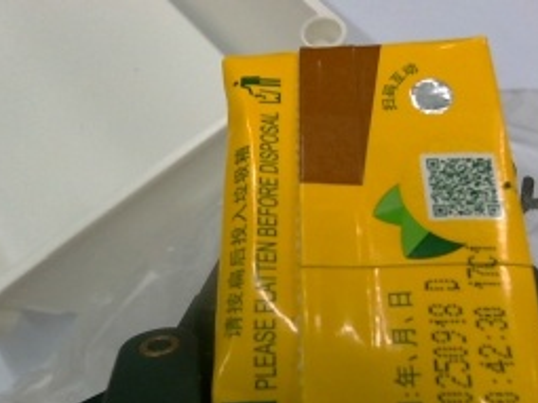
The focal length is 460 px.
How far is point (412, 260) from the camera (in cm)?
6.9
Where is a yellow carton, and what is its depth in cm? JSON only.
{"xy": [385, 399], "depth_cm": 6.3}
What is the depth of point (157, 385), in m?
0.065
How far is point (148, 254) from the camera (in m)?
0.205
